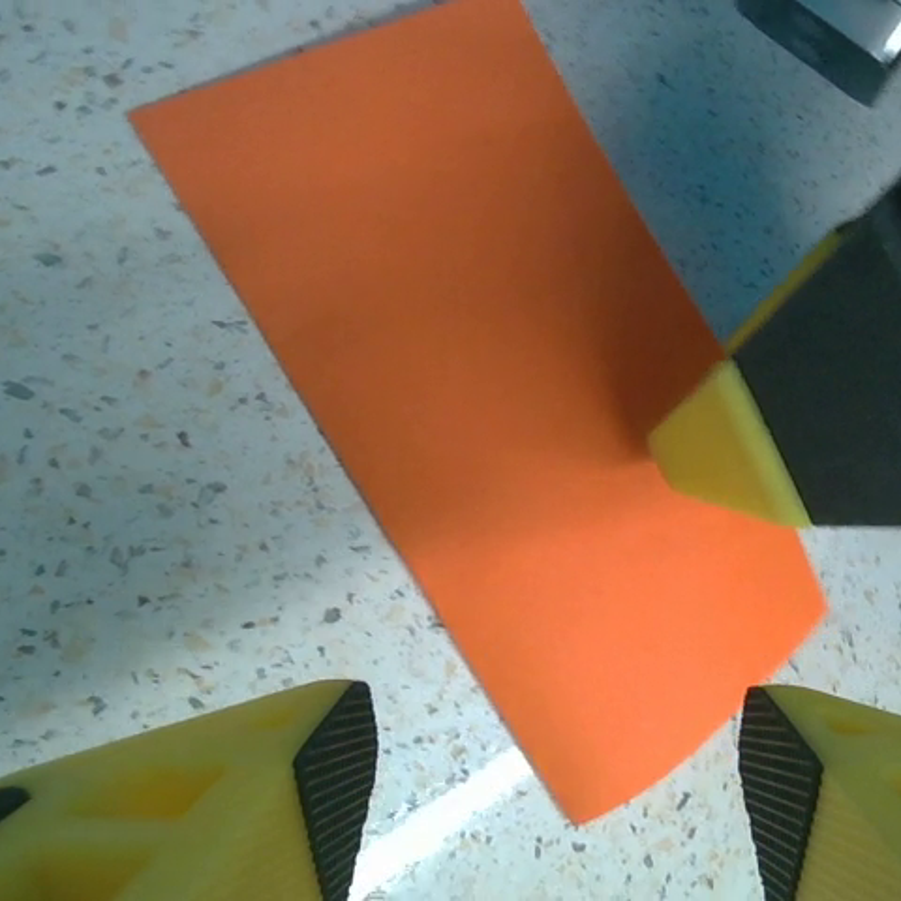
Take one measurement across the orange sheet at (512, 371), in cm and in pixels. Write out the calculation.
True size ≈ 20.5 cm
Opposite edges: (317, 49), (723, 719)
Size in the image = √((723 − 317)² + (719 − 49)²) = 783 px
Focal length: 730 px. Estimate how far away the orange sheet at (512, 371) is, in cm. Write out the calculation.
Distance = focal length × true size ÷ size in the image = 730 × 20.5 ÷ 783 = 19.1 cm
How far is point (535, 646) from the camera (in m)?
0.18
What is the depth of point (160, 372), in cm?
14.8
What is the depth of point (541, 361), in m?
0.19
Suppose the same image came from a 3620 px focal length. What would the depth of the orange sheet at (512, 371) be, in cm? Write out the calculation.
Distance = focal length × true size ÷ size in the image = 3620 × 20.5 ÷ 783 = 94.8 cm
